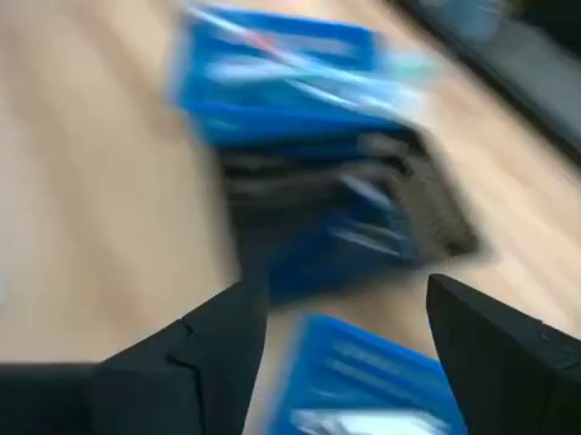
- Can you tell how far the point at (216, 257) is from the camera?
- 10.4 in
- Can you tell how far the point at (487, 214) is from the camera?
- 12.3 in
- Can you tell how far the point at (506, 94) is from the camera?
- 15.1 in
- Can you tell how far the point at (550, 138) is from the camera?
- 14.2 in
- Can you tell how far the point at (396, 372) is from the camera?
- 8.1 in
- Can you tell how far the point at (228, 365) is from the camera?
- 2.9 in
